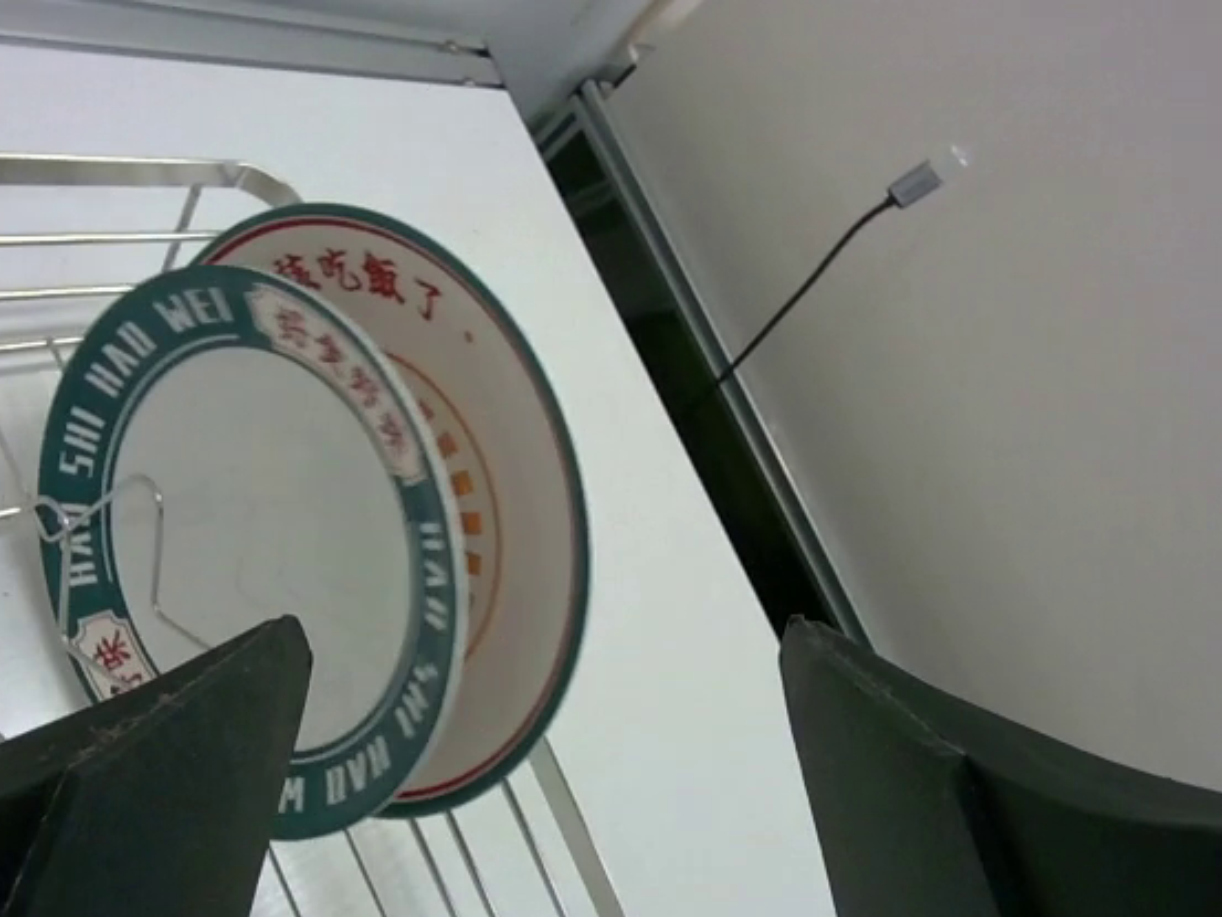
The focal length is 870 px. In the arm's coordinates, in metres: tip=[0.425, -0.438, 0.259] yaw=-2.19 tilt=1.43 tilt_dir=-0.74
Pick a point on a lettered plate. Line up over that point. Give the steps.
Lettered plate: at (219, 396)
Going straight down, the gripper lands at: (129, 841)
Error right in the picture ≈ -0.031 m, ignoring height (the point only appears right of the landing spot because of the viewpoint)
Error up in the picture ≈ 0.116 m
Picture right, in the arm's axes = (cos(yaw), sin(yaw)) = (cos(-2.19), sin(-2.19)) = (-0.580, -0.814)
Picture up, in the arm's axes = (-sin(yaw), cos(yaw)) = (0.814, -0.580)
Move = error right * picture right + error up * picture up = -0.031 * (-0.580, -0.814) + 0.116 * (0.814, -0.580) = (0.112, -0.042) m
Goal = tip + move = (0.425, -0.438) + (0.112, -0.042) = (0.537, -0.480) m
Distance to move = sqrt(0.112^2 + (-0.042)^2) = 0.120 m
Lined up to begin with (within 0.02 m)? 0.120 >= 0.02, so no
